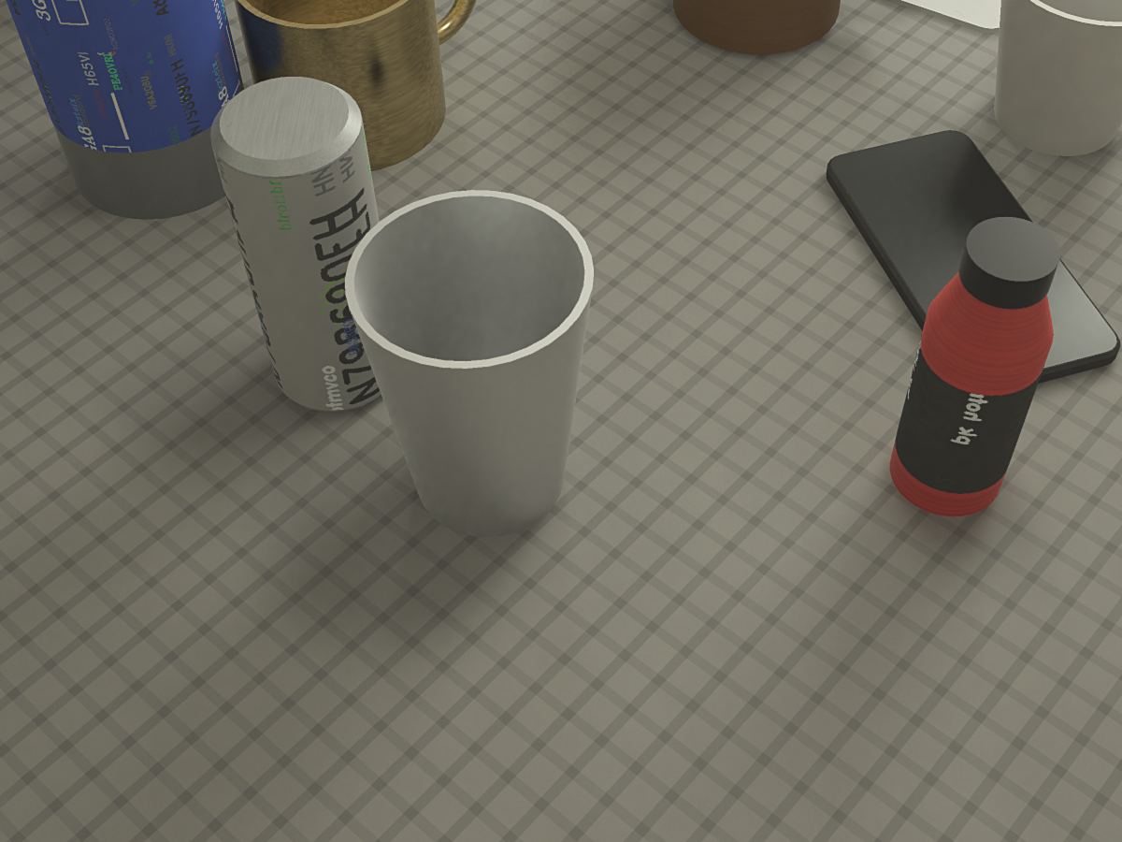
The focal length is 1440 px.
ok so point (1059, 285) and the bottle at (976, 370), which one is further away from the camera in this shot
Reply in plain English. point (1059, 285)
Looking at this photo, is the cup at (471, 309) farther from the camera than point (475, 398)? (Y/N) Y.
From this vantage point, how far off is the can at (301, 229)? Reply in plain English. It's roughly 0.510 metres from the lens.
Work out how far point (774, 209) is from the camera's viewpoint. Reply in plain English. Estimated at 0.663 metres.
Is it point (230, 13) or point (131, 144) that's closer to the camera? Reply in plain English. Closer: point (131, 144)
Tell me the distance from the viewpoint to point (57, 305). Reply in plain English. Its depth is about 0.636 metres.
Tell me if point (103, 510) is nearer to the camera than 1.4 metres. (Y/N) Y.
